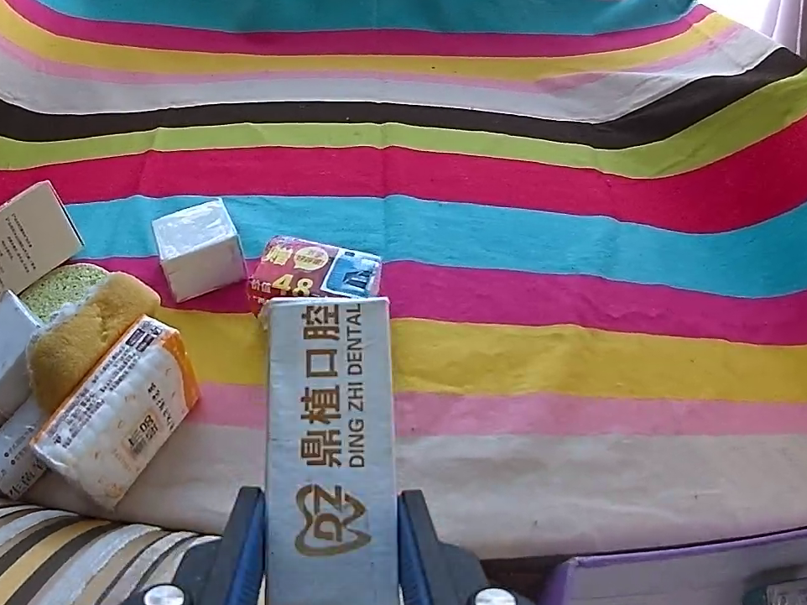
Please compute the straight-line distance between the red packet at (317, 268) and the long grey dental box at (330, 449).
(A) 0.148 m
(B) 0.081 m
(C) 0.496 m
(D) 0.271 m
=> (A)
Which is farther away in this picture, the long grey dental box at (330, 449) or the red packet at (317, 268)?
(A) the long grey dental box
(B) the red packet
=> (B)
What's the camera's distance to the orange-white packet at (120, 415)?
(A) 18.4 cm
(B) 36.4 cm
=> (A)
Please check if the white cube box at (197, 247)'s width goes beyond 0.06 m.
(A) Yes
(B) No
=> (B)
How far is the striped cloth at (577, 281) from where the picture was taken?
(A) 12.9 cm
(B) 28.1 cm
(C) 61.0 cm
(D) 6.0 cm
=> (B)
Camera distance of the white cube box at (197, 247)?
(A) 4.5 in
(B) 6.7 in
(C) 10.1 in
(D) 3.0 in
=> (C)
